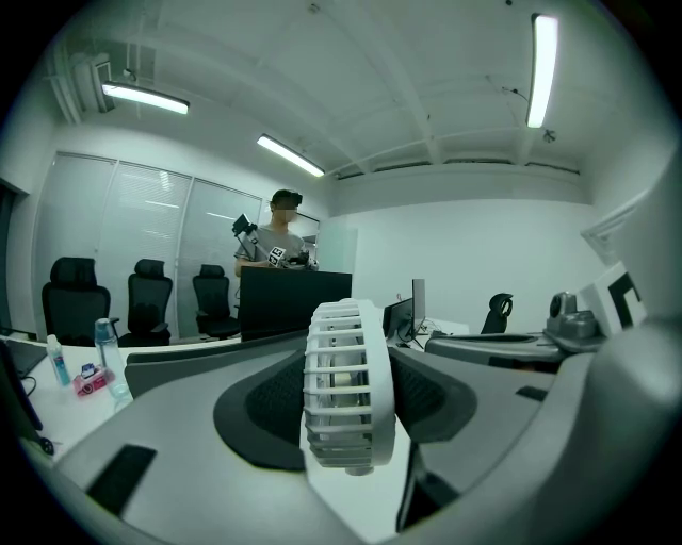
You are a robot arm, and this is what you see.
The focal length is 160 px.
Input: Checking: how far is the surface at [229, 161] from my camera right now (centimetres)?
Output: Approximately 190.5cm.
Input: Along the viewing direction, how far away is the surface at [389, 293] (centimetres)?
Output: I'd estimate 268.2cm.
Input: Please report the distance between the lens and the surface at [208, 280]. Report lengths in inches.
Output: I'd estimate 66.5in.
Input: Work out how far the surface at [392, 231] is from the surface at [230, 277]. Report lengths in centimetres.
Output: Around 276.1cm.
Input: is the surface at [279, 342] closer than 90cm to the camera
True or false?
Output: True.
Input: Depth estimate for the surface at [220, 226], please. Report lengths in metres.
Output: About 1.968m from the camera.
